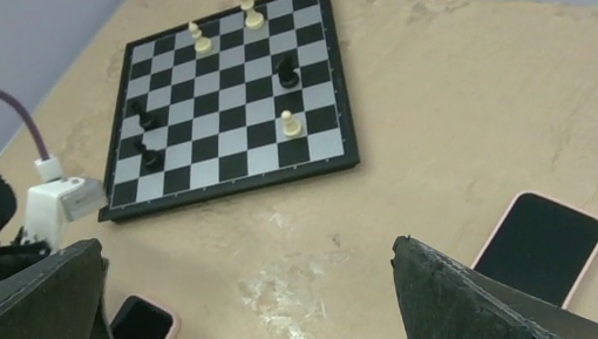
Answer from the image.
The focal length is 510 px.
Q: Give me the depth of point (374, 73). Round it.
A: 62 cm
Q: distance from camera to point (240, 130)? Round it.
A: 60 cm
Q: What's the camera depth reading for point (483, 52)? Round it.
A: 59 cm
Q: Camera-to-point (164, 279) range? Round it.
A: 54 cm
Q: What's the camera depth reading for point (360, 195)? Round it.
A: 53 cm
